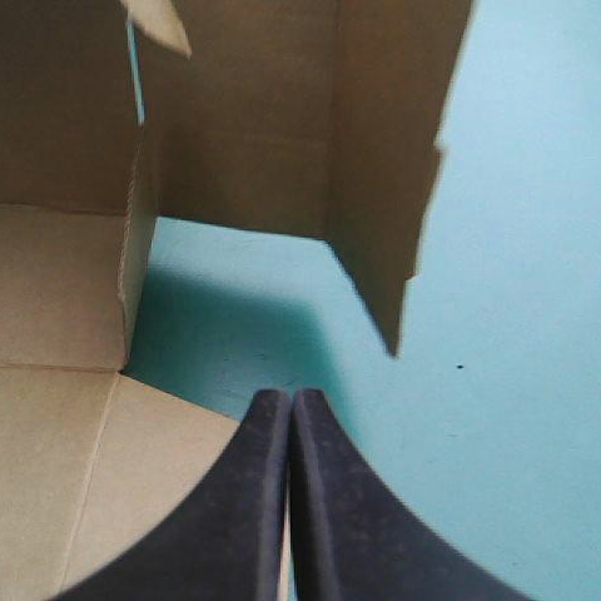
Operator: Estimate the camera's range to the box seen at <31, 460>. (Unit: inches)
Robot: 11.8 inches
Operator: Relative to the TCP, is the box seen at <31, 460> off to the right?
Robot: no
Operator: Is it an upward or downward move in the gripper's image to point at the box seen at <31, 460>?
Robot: down
